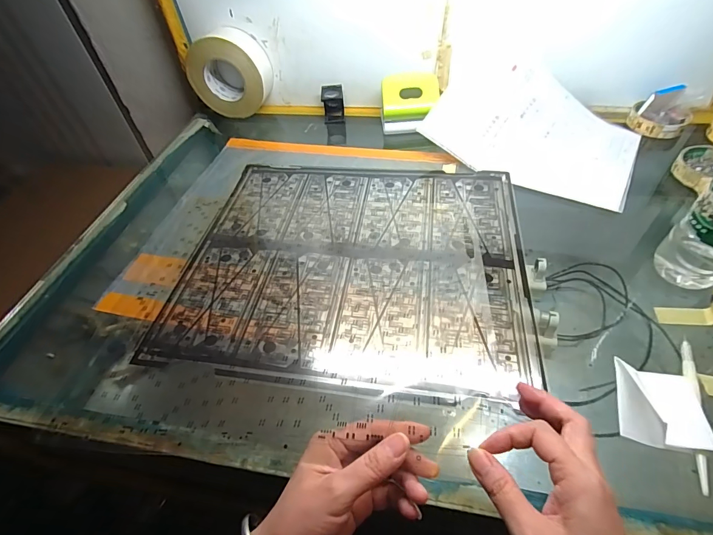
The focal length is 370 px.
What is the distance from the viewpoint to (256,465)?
0.318 metres

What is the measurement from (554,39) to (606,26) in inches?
3.05

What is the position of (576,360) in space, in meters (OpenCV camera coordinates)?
(0.326, 0.137, 0.545)

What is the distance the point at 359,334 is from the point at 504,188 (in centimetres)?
31.7

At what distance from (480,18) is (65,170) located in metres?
1.127

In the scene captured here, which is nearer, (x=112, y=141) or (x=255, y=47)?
(x=255, y=47)

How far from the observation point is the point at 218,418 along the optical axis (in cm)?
32.3

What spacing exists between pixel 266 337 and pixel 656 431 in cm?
35.9

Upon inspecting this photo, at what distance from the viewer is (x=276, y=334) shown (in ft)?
1.298

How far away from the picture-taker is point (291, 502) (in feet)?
0.807

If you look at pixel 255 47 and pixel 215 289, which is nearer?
pixel 215 289

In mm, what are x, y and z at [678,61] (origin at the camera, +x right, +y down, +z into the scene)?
(526, -337, 600)

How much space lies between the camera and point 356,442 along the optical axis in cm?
27.1

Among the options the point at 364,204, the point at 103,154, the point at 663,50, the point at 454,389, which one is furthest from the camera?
the point at 103,154

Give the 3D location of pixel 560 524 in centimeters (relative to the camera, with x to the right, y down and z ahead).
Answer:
(12.0, 15.1, 21.6)

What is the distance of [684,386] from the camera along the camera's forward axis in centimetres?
32.4

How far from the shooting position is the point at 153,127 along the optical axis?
94.2cm

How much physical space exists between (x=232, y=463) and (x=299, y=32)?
0.675m

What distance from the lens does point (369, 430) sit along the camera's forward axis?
0.274 m

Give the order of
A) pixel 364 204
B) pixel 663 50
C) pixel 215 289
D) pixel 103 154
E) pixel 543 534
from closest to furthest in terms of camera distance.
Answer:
pixel 543 534 < pixel 215 289 < pixel 364 204 < pixel 663 50 < pixel 103 154

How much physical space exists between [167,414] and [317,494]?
18.0 cm

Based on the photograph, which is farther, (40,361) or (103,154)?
(103,154)

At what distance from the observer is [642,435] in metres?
0.303
